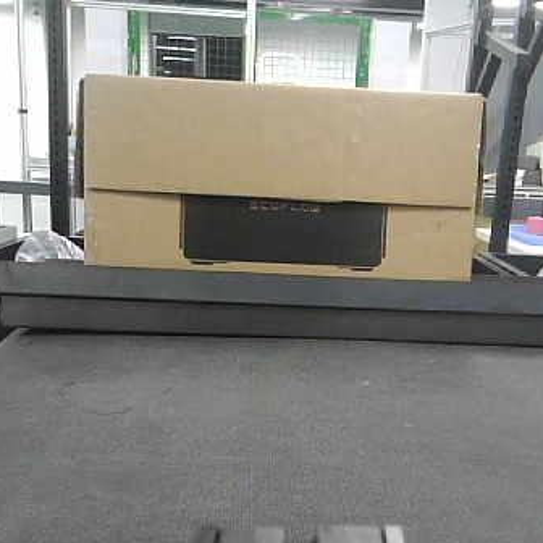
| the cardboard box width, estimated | 21.5 cm |
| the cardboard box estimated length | 46.9 cm |
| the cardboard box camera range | 93.6 cm |
